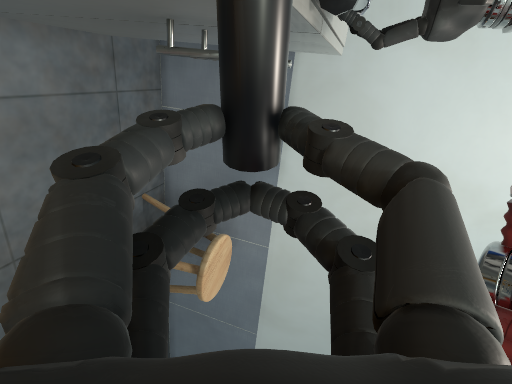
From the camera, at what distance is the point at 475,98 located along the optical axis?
942 millimetres

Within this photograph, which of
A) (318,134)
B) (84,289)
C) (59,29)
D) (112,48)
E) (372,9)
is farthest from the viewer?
(112,48)

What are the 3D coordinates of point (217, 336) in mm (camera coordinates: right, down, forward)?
(-239, 895, 1776)

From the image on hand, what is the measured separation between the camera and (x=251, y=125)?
11.2 cm

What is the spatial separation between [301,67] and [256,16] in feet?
3.574

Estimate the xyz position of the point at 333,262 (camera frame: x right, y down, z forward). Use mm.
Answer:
(29, 26, 108)

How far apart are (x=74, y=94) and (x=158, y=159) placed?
1.038 metres

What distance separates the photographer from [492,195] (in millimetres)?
1022

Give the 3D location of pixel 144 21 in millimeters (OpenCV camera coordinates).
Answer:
(-169, -259, 435)

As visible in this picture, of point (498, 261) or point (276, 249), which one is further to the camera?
point (276, 249)

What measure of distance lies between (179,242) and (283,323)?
5.316 feet

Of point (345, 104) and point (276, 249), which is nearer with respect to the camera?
point (345, 104)

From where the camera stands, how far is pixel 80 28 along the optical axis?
726mm

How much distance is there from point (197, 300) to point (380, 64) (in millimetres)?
1531

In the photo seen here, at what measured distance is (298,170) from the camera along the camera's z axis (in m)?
1.230

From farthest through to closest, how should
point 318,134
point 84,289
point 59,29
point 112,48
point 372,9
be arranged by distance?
point 112,48 → point 372,9 → point 59,29 → point 318,134 → point 84,289

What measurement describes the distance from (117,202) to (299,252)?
1356 millimetres

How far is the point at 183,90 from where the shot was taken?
127.6 cm

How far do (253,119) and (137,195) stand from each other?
1324mm

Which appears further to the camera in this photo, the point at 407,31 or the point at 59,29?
the point at 59,29

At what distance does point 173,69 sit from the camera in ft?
4.126

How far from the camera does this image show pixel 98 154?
0.260ft

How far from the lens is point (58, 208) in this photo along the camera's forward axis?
0.204 feet
